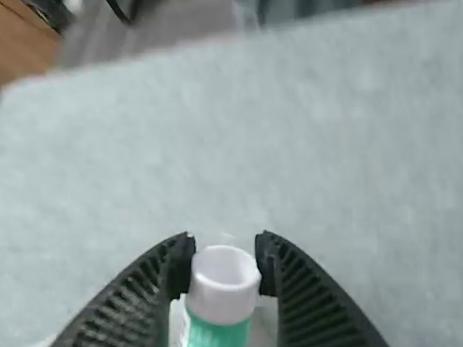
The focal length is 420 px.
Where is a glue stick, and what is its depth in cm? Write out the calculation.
Pixel: (220, 301)
Edges: (182, 329), (246, 340)
Size in the image = sqrt((246 - 182)**2 + (340 - 329)**2) = 65 px
Physical size ~ 2.0 cm
Distance from the camera = focal length * physical size / size in the image = 420 * 2.0 / 65 = 12.9 cm
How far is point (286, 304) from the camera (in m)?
0.10
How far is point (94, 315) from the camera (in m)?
0.10
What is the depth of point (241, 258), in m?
0.13
